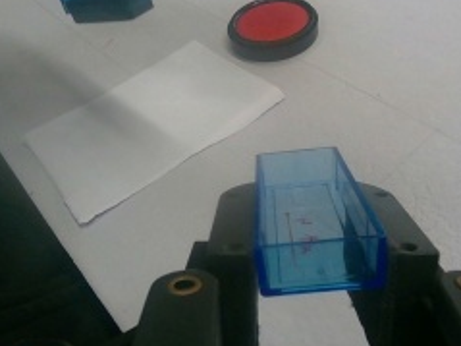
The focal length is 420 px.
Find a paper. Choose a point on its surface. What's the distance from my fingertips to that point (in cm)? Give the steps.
Where the fingertips would meet: pixel (298, 226), depth ≈ 11.2 cm
Paper: pixel (108, 147), depth ≈ 27.6 cm
Ahead = object depth - fingertip depth = 27.6 - 11.2 = 16.4 cm
Right of the fingertips ≈ -11.2 cm
Down from the fingertips ≈ -4.0 cm
Straight-line distance = √(ahead² + right² + down²) = √(16.4² + (-11.2)² + (-4.0)²) = 20.3 cm
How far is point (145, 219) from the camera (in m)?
0.237
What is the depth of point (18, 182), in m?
0.280
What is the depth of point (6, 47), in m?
0.374
